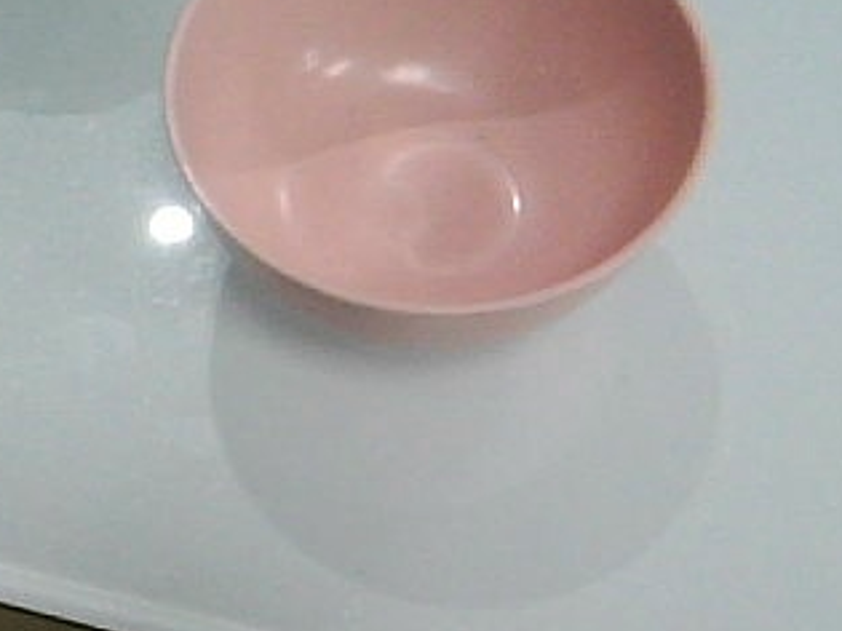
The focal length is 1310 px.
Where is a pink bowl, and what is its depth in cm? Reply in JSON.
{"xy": [442, 97], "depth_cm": 38.5}
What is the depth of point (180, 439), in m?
0.354
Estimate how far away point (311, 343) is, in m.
0.365
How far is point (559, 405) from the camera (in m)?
0.353
